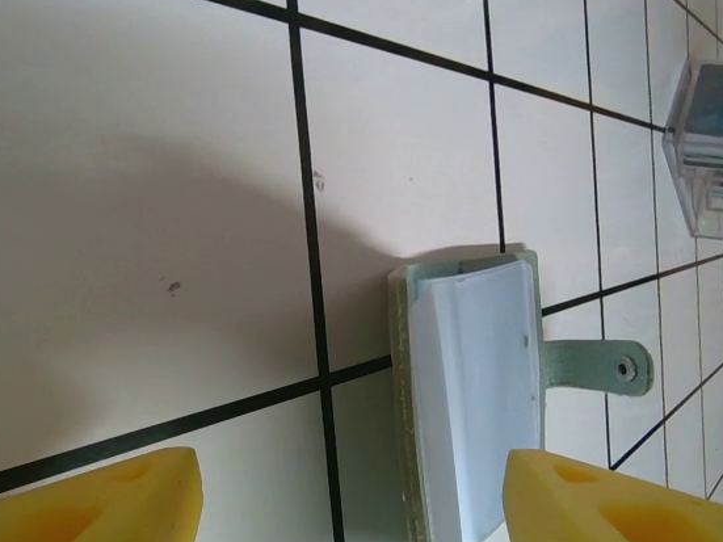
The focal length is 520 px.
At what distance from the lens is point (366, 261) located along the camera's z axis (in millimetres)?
159

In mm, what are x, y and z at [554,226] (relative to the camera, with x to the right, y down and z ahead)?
(91, -21, 247)

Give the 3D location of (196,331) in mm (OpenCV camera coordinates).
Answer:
(-38, 14, 118)

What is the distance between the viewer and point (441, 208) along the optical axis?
0.19 metres

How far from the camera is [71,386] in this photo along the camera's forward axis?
9.9cm

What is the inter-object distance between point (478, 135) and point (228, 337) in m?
0.13

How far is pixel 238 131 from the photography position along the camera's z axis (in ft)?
0.42

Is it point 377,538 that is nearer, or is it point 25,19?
point 25,19

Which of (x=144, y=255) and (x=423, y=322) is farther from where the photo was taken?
(x=423, y=322)

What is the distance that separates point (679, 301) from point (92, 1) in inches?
16.38

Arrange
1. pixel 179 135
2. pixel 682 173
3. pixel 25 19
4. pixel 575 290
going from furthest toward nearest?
pixel 682 173 → pixel 575 290 → pixel 179 135 → pixel 25 19

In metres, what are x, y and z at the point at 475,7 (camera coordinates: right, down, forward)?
(0.044, -0.103, 0.205)

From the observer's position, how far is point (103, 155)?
0.10 metres

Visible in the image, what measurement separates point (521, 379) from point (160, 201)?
0.502ft

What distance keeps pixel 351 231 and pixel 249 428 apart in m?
0.06

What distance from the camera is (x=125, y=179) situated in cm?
10.8

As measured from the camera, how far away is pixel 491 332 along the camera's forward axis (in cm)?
18.9

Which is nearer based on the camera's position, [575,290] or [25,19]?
[25,19]

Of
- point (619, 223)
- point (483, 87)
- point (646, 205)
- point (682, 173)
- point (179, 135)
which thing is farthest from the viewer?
point (682, 173)

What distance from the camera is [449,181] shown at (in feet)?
0.62

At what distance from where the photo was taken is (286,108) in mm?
139

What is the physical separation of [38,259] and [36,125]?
2.5cm
